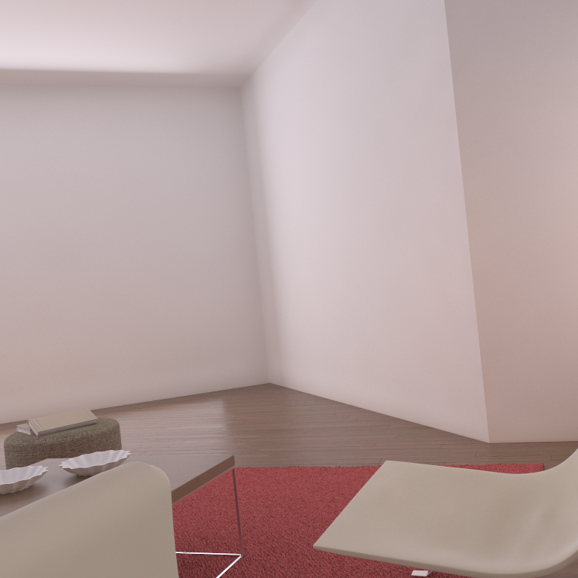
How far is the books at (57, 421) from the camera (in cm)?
377.9
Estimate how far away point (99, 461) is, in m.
2.401
